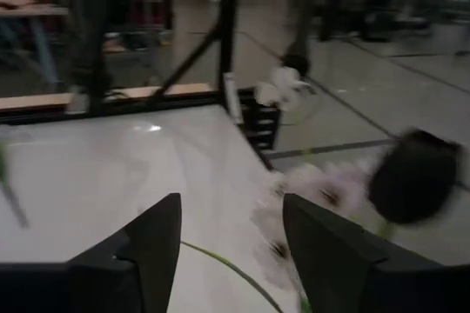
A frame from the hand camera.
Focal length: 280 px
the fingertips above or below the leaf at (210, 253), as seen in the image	above
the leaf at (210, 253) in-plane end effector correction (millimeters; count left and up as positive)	(+9, -247)
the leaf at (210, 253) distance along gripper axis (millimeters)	284
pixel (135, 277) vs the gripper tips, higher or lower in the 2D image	lower
